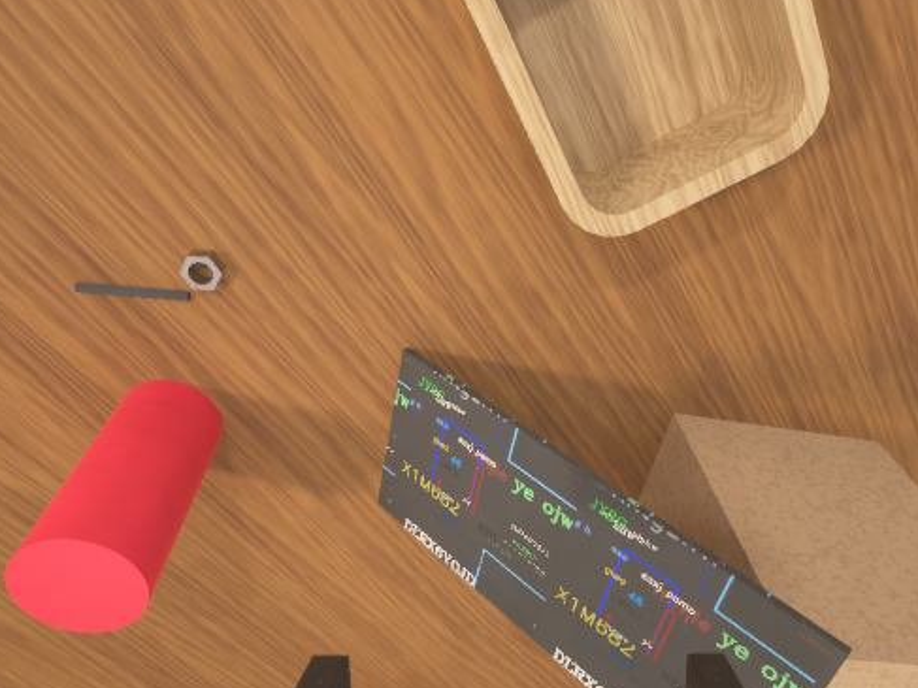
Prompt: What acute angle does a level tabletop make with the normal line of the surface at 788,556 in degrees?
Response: 0

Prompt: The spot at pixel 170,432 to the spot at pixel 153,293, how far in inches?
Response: 2

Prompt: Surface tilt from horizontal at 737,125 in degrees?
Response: 90

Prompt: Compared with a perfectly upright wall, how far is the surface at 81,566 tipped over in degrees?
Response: 90

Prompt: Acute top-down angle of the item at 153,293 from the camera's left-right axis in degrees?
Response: 6

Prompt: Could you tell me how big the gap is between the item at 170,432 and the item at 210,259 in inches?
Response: 2

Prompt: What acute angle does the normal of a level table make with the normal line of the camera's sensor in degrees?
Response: 29

